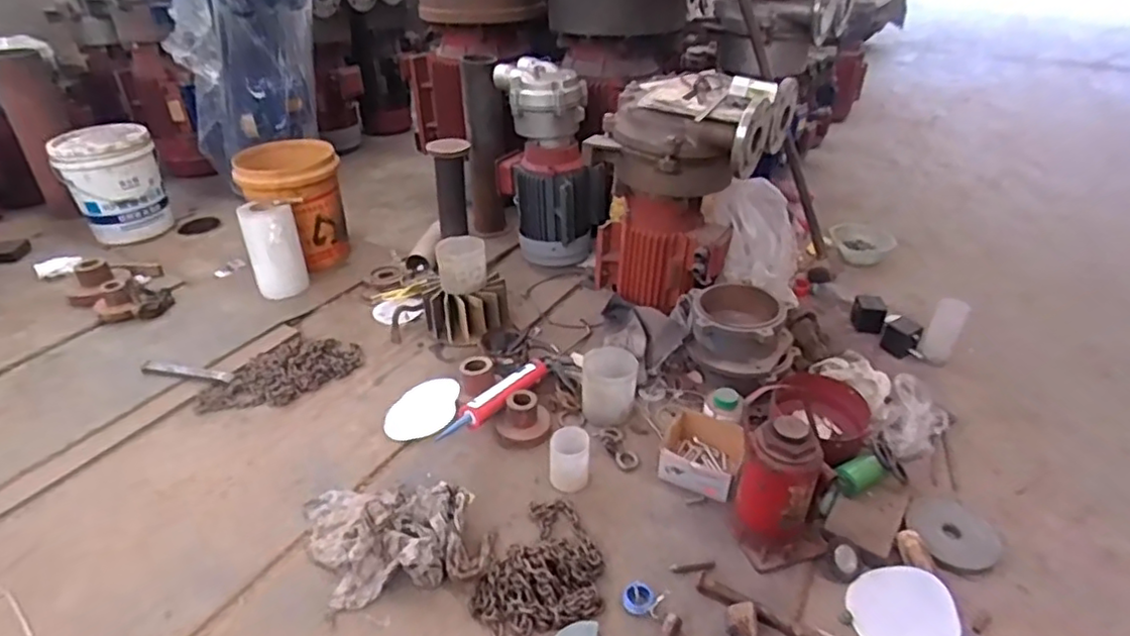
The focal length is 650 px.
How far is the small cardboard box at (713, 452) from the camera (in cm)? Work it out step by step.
Endpoints: (662, 438), (740, 466)
Physical span ≈ 16.8 cm
Span in the image = sqrt((740 - 662)^2 + (466 - 438)^2) = 83 px
Distance from the camera = focal length * physical span / span in the image = 650 * 16.8 / 83 = 131.6 cm
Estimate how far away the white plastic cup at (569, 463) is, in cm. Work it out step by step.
Endpoints: (569, 425), (569, 493)
Physical span ≈ 13.3 cm
Span in the image = 493 - 425 = 68 px
Distance from the camera = focal length * physical span / span in the image = 650 * 13.3 / 68 = 127.1 cm
